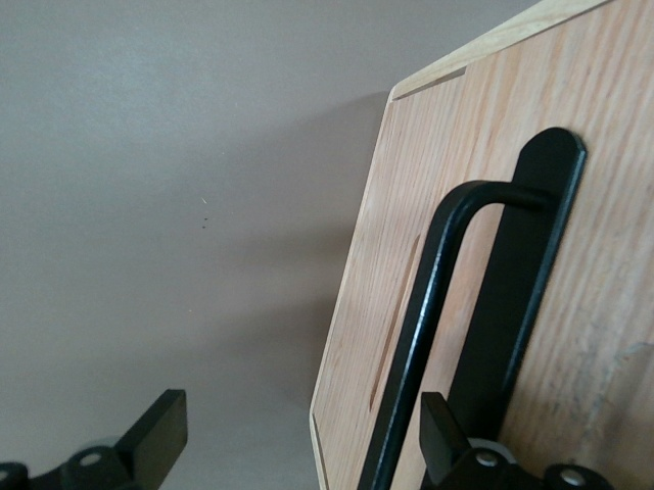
The thin black bar handle is the target. How far do I shift sideways and vertically to align? Reply in plain English.

Just 4.9 centimetres right and 7.1 centimetres up.

How far does the thin black bar handle lie from the point of view of this shot? Reply in plain English.

It's about 11.6 centimetres away.

